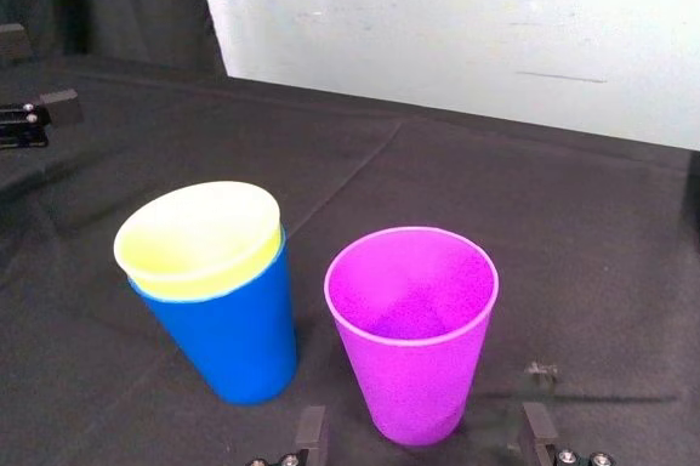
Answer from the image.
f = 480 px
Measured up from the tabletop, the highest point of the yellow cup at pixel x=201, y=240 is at nine centimetres.
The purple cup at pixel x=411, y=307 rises eight centimetres from the tabletop.
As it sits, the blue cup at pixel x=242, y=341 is eight centimetres tall.
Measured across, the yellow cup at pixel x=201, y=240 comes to six centimetres.
